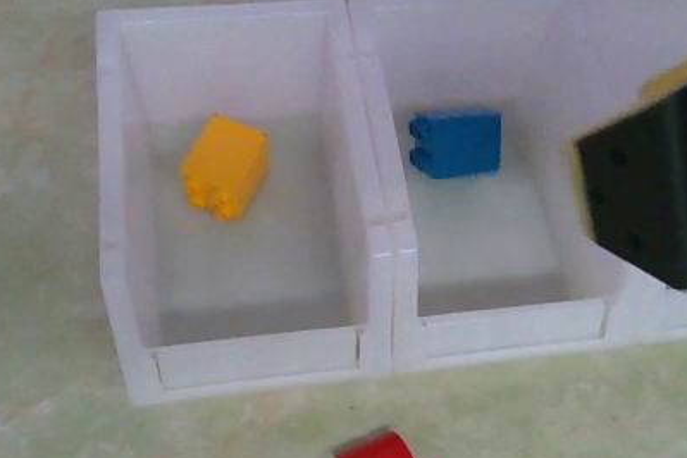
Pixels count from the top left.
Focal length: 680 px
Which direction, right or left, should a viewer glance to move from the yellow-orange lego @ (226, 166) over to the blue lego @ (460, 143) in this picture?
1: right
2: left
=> 1
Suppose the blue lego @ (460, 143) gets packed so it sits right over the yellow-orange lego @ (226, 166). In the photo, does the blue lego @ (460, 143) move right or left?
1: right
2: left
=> 2
